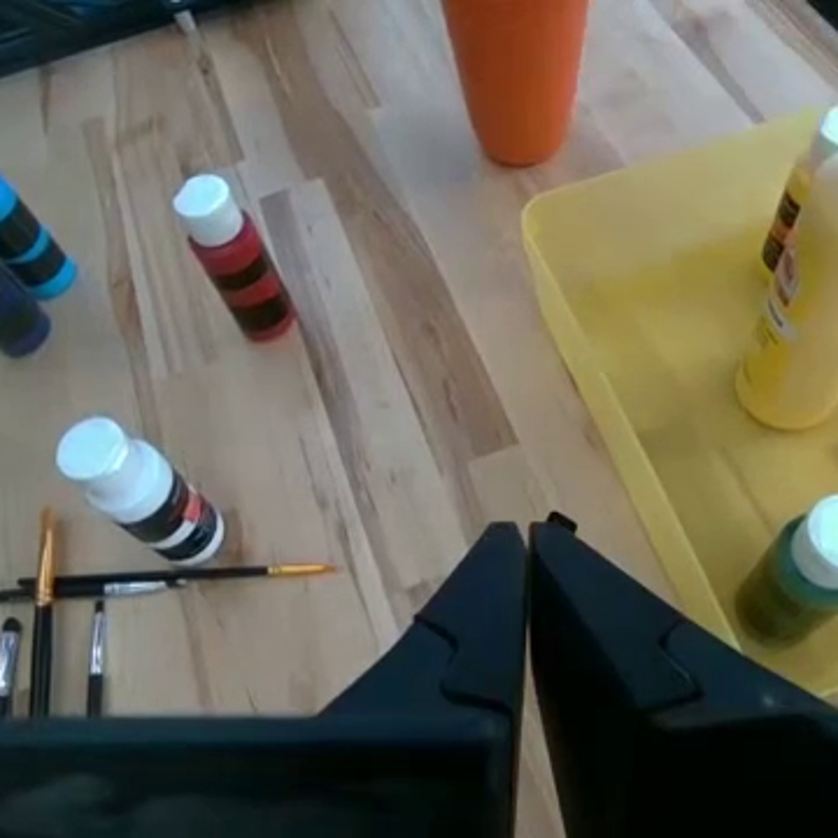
For someone standing across from the camera and looking straight back at it, is the red bottle at column 233, row 257 to the right or left of the orange cup?
Right.
Scrolling through this picture from its lower end, which of the green bottle at column 815, row 571 or the red bottle at column 233, row 257 do you come across first?
The green bottle.
Which direction, left or right in the image, do you nudge the red bottle at column 233, row 257 to move it nearer the orange cup?
Right.
To tow the green bottle at column 815, row 571 farther from the black-and-white bottle at column 140, row 496, which way should the robot drag it, left or right?
Right.
Would pulling the green bottle at column 815, row 571 toward the black-and-white bottle at column 140, row 496 mean dragging it to the right in the image?
No.
